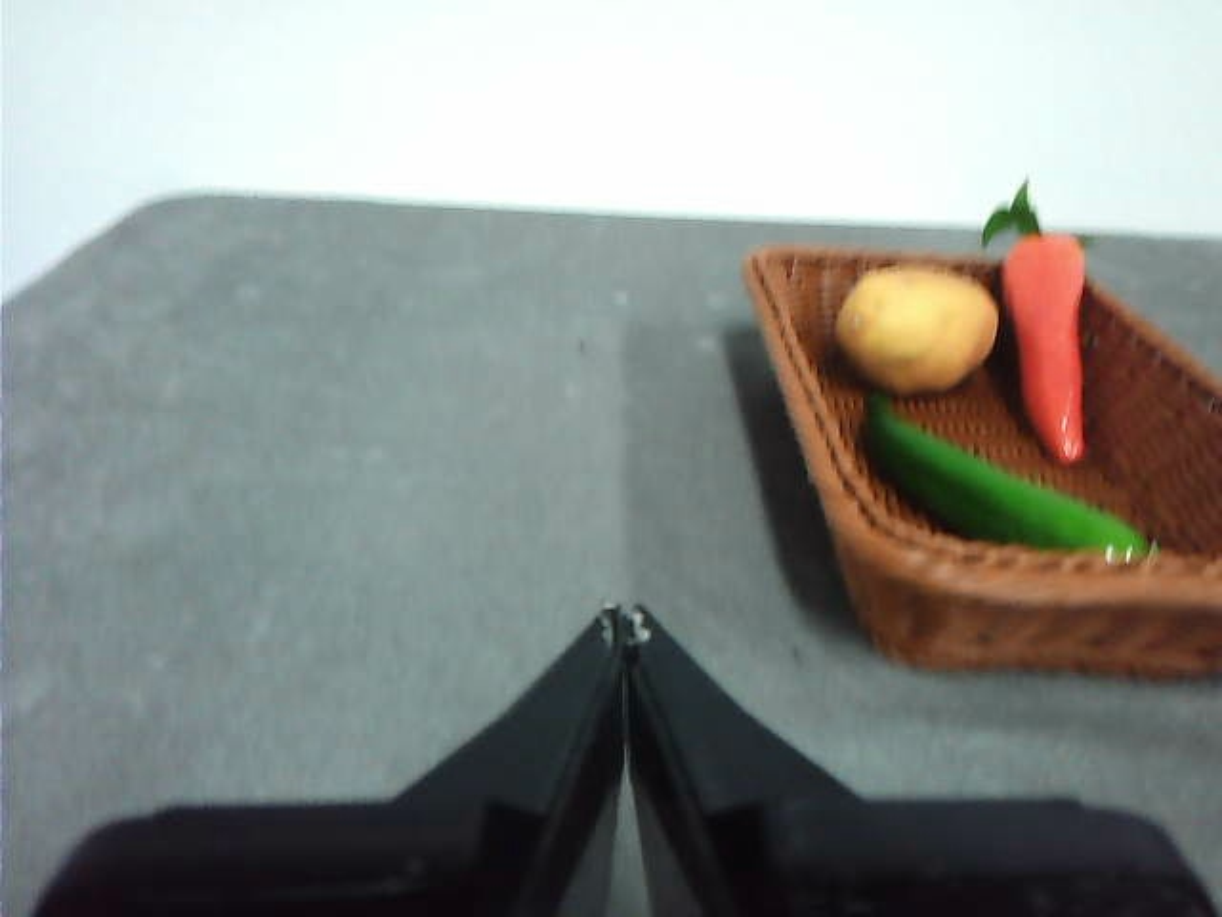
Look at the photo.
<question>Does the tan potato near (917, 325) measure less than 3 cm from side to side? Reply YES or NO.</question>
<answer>NO</answer>
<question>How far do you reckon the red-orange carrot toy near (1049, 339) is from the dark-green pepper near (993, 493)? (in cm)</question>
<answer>14.1</answer>
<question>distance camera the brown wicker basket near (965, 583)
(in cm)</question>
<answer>24.8</answer>
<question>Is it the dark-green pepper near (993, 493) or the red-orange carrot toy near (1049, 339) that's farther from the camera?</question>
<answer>red-orange carrot toy</answer>
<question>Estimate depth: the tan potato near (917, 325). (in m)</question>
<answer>0.421</answer>
